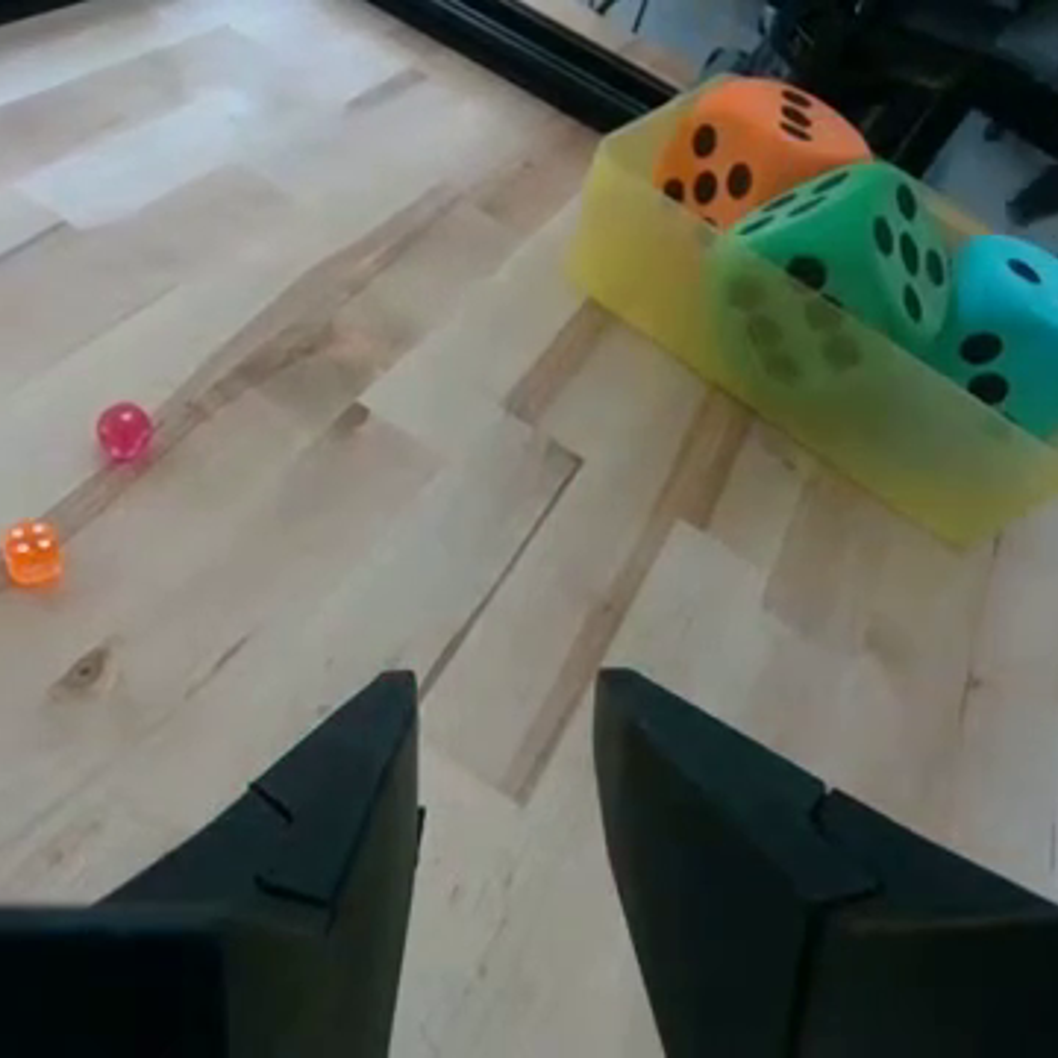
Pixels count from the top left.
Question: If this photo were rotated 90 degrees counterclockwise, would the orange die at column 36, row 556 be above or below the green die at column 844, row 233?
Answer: Below.

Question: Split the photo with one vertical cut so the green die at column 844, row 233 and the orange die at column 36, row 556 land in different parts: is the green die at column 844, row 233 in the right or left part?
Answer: Right.

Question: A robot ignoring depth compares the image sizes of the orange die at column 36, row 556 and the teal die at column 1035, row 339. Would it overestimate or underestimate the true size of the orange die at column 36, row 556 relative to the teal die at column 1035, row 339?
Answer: Overestimate.

